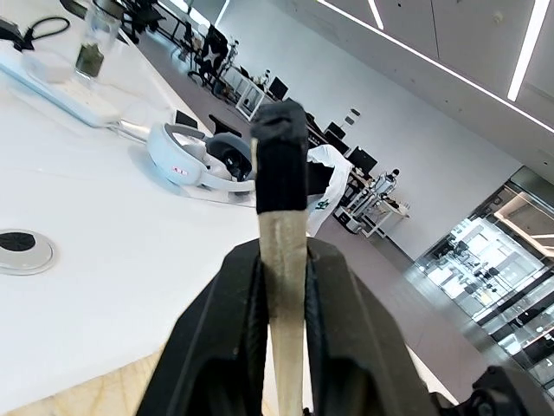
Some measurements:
Q1. The spot at pixel column 110, row 246: more than 20 inches from the lens or not? Answer yes or no.
A1. No.

Q2. Does the spot at pixel column 161, row 171 lie beyond 30 inches of the camera? Answer yes or no.
A2. No.

Q3. Depth reading at the spot at pixel column 226, row 217? In inches, please. Digits only.
A3. 21.5

Q4. Tell me if the spot at pixel column 135, row 341 is beyond 5 inches from the camera. Answer yes or no.
A4. Yes.

